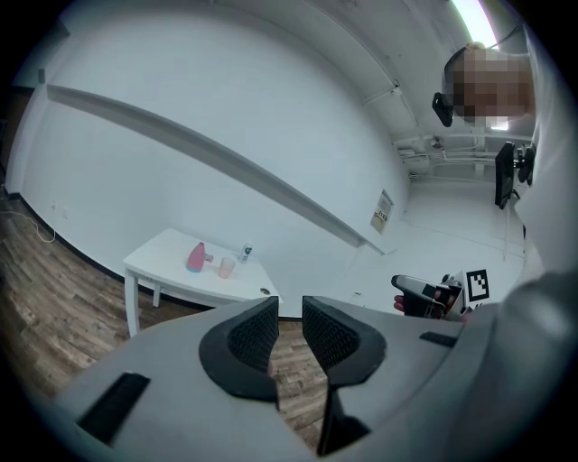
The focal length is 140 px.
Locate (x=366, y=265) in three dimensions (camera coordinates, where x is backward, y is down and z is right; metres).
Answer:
(-2.063, 0.574, 1.241)

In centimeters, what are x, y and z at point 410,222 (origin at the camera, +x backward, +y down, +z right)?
(-202.8, -16.0, 217.4)

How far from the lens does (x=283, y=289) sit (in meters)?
1.521

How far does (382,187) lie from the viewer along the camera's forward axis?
1705 millimetres

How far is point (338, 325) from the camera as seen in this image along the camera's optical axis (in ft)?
0.225

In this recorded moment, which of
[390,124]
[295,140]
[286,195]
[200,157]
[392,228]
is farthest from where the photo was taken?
[392,228]

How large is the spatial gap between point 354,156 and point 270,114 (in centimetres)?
100.4

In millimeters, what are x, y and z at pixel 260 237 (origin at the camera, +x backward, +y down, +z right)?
(-1270, 63, -288)

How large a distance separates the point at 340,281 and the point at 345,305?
6.942 feet

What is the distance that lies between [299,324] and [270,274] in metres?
1.072

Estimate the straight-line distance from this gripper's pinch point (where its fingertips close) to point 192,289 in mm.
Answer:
624

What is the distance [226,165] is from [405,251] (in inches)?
110.29

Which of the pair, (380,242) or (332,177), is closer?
(332,177)

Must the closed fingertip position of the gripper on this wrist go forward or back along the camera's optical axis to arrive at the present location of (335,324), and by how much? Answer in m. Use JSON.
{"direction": "back", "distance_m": 0.039}

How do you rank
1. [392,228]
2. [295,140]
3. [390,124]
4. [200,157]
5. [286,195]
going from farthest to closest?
[392,228] > [390,124] > [286,195] > [295,140] > [200,157]

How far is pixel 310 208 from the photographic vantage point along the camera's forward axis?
143.2 centimetres

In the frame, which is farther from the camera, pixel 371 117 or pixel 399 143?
pixel 399 143

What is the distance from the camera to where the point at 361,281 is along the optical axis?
214.8 cm

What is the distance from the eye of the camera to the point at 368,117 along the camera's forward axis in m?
1.341

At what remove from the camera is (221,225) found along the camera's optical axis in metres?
1.095

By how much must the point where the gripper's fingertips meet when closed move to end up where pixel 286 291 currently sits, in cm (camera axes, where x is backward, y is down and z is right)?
(-144.8, 67.7, -6.0)

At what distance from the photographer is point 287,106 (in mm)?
935

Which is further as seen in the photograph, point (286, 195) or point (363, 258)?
point (363, 258)

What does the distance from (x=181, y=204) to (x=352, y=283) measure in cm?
245.1

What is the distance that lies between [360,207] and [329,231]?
50.4 cm

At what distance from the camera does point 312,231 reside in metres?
1.507

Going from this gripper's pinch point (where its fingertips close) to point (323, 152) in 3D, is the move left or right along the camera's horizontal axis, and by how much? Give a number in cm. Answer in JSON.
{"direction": "right", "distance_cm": 30.4}
